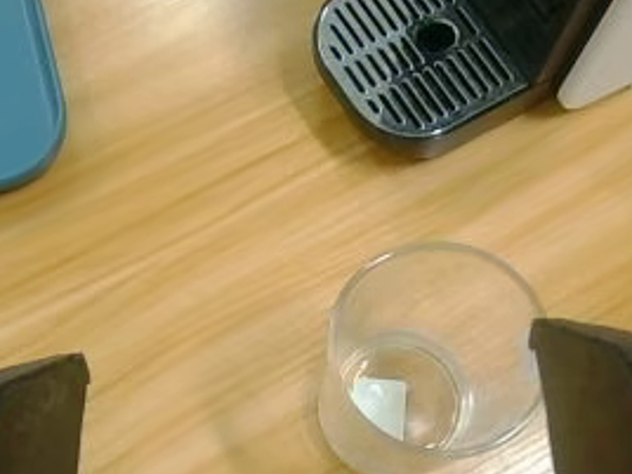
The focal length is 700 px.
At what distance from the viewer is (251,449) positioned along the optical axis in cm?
27.6

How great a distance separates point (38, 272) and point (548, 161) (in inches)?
9.34

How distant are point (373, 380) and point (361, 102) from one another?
0.12m

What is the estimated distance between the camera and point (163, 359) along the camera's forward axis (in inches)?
11.46

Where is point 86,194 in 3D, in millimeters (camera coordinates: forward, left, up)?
(322, 102, 18)

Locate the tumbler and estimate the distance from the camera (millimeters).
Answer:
[430, 364], 299 millimeters

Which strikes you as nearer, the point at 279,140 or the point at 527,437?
the point at 527,437

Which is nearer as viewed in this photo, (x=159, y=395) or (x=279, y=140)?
(x=159, y=395)

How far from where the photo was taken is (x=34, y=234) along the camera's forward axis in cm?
31.1

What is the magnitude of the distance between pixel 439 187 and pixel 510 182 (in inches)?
1.32

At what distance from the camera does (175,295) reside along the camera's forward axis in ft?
1.00

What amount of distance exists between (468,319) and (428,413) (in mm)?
47

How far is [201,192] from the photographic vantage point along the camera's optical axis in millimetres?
327

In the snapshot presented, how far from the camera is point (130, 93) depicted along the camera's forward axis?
1.138 ft

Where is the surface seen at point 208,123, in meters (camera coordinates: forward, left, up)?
(0.343, 0.049, 0.050)

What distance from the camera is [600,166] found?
1.148ft

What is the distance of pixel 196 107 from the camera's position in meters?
0.35
